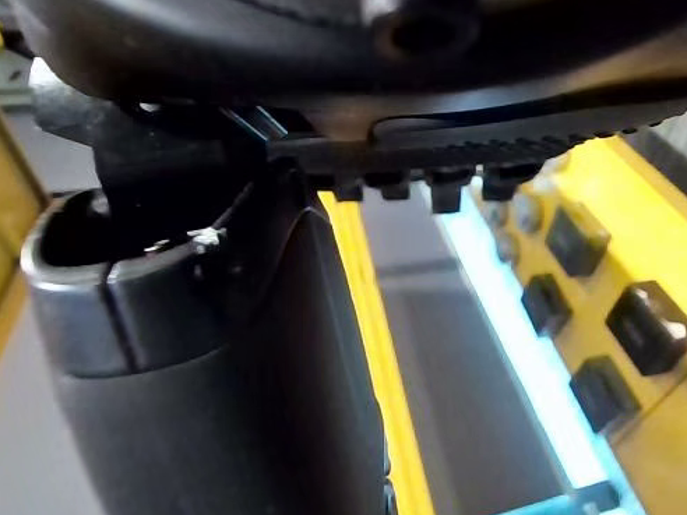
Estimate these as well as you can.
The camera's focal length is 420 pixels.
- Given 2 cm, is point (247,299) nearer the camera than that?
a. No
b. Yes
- a
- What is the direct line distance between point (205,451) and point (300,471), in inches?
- 0.7 in
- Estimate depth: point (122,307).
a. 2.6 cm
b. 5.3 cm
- b
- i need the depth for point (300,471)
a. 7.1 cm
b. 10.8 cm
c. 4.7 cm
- a
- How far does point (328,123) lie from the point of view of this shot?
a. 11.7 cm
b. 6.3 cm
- b
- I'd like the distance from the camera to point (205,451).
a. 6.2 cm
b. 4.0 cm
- a
